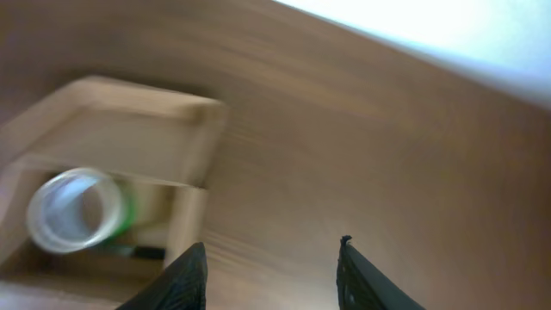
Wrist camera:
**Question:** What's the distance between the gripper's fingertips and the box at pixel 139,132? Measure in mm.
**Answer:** 325mm

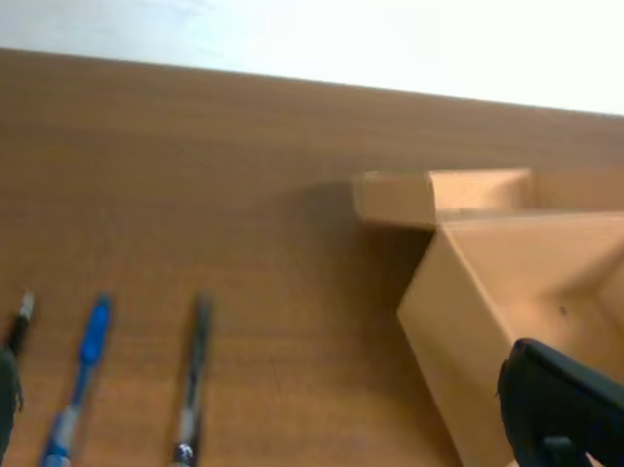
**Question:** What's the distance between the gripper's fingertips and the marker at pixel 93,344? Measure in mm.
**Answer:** 277mm

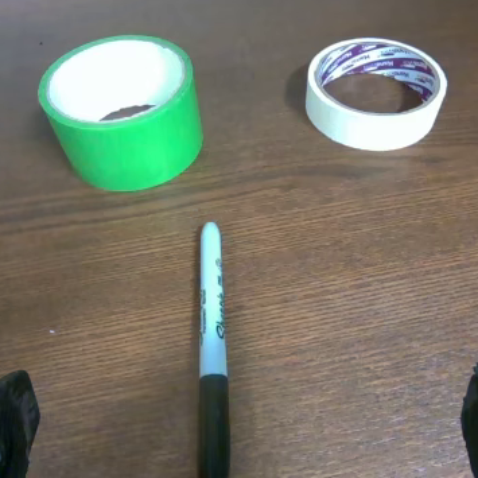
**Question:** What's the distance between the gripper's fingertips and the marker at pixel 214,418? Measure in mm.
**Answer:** 96mm

